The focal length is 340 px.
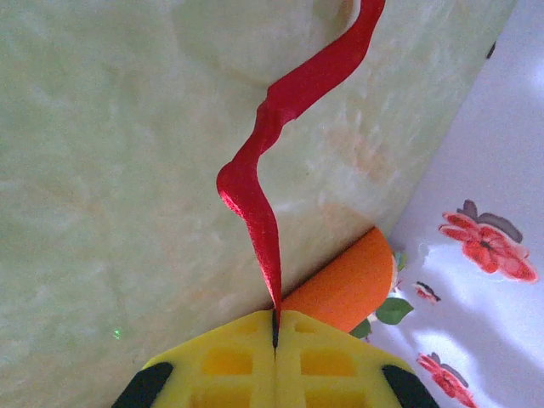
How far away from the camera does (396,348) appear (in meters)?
0.68

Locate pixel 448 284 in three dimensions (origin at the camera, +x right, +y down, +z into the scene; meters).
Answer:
(0.260, 0.119, 0.489)

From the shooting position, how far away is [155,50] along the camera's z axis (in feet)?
0.36

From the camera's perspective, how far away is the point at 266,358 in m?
0.07

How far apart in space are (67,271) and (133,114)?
79 mm

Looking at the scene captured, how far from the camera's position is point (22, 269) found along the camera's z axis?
0.431 feet

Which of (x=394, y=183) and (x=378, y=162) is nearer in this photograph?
(x=378, y=162)

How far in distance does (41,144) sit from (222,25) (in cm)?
7.4

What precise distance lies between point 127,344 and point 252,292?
118mm

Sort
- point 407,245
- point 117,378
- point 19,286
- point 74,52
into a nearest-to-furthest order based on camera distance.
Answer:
point 74,52 < point 19,286 < point 117,378 < point 407,245

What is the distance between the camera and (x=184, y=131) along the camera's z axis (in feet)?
0.46

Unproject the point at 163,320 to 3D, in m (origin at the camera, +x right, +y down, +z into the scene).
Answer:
(-0.075, 0.081, 0.232)

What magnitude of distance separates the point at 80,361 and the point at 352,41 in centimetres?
23.7

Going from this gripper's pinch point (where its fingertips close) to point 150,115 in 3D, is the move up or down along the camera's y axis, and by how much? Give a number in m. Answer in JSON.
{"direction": "up", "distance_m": 0.063}

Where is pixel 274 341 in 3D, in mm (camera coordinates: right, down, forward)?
(0, 30, 72)

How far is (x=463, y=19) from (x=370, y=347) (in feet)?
0.86

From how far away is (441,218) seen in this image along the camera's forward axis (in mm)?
445

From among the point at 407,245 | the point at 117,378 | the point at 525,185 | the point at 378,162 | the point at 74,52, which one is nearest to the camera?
the point at 74,52

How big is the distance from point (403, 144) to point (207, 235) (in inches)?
8.41

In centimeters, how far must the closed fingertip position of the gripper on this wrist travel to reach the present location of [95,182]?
8.5

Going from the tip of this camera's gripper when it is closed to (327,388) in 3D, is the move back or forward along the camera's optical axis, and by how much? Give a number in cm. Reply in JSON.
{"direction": "back", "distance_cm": 3.7}

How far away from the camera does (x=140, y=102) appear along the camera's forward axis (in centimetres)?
12.0

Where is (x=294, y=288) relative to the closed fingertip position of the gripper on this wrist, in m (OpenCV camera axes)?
(0.025, 0.068, 0.289)

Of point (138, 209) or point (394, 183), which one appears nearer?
point (138, 209)

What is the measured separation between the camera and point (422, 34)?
214mm

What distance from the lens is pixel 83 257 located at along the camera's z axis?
148 millimetres

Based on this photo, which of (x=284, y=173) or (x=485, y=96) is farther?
(x=485, y=96)
